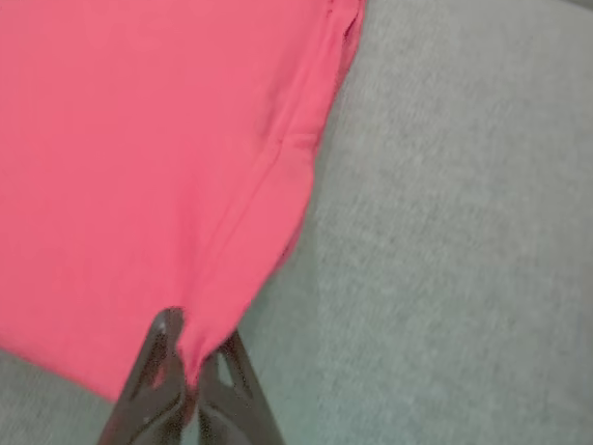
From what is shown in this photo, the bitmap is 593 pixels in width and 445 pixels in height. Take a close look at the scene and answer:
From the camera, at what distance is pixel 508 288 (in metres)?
0.22

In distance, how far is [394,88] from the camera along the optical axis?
10.30 inches

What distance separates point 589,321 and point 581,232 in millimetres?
40

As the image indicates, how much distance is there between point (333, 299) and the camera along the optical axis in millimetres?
196

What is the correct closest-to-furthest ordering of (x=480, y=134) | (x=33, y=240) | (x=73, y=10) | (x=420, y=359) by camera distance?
(x=33, y=240), (x=420, y=359), (x=73, y=10), (x=480, y=134)

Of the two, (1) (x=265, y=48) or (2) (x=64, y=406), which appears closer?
(2) (x=64, y=406)

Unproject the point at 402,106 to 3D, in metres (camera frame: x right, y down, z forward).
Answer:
(0.047, -0.052, 0.257)

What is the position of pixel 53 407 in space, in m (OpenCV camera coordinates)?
(-0.080, 0.061, 0.153)

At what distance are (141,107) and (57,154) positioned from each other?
0.04 m

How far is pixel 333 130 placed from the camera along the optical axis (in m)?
0.24

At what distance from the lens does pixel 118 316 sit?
13.9cm

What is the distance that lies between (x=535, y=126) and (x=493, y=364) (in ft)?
0.41

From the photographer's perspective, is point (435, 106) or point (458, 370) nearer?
point (458, 370)

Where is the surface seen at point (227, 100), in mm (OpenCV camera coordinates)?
(-27, -47, 204)

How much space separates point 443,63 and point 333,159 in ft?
0.29

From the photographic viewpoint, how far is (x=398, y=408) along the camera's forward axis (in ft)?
0.60

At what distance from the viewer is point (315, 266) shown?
20.1cm

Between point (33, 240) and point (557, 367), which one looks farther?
point (557, 367)

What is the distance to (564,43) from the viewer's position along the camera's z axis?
0.31 meters

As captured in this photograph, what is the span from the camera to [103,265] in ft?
0.49

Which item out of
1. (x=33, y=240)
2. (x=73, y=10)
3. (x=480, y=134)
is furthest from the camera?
(x=480, y=134)

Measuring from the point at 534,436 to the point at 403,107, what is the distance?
147mm

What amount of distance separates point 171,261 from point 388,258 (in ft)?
0.30
